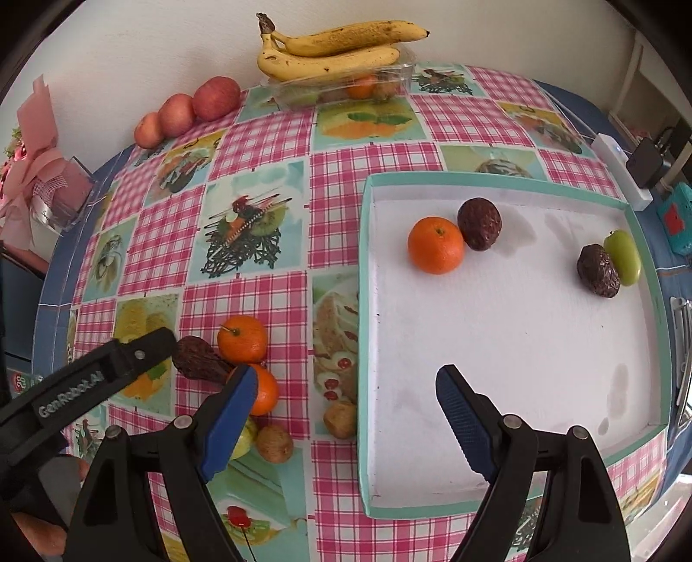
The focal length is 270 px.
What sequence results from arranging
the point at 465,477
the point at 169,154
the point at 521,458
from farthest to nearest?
1. the point at 169,154
2. the point at 465,477
3. the point at 521,458

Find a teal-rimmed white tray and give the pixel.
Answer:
(497, 346)

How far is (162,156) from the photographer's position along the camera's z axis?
29.8cm

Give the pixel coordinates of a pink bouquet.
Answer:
(39, 181)

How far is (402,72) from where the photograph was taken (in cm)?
20.3

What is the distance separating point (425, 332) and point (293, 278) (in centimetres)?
10.2

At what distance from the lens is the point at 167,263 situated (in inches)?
8.82

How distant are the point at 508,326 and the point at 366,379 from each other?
0.103 metres

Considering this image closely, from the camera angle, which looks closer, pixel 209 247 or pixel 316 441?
pixel 316 441

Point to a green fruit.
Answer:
[623,257]

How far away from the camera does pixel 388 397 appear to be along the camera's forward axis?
0.510ft

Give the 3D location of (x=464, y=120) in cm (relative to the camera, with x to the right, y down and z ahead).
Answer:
(12.9, -19.0, 21.8)

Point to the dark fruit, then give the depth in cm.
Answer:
[198,359], 15.9 cm

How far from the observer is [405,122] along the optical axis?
227 mm

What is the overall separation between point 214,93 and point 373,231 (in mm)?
330

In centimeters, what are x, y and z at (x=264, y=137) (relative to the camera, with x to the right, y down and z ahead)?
(-9.2, -18.3, 25.4)

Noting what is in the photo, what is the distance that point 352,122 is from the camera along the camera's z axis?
0.239 meters

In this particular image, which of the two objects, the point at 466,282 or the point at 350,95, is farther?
the point at 350,95

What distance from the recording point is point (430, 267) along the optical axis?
15.9cm

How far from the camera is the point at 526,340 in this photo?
5.92 inches

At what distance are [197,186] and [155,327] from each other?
16.0cm
